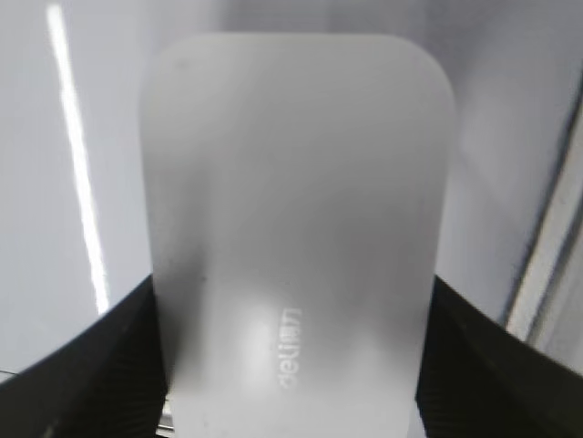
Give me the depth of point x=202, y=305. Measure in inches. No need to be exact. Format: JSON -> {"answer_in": 4}
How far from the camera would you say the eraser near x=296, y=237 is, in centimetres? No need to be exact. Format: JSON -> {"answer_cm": 10}
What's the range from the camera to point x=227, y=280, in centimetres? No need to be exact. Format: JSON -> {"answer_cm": 10}
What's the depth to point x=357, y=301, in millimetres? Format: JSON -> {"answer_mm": 100}
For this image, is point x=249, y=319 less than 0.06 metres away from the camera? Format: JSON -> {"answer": false}
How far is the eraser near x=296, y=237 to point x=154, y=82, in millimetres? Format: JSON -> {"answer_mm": 42}
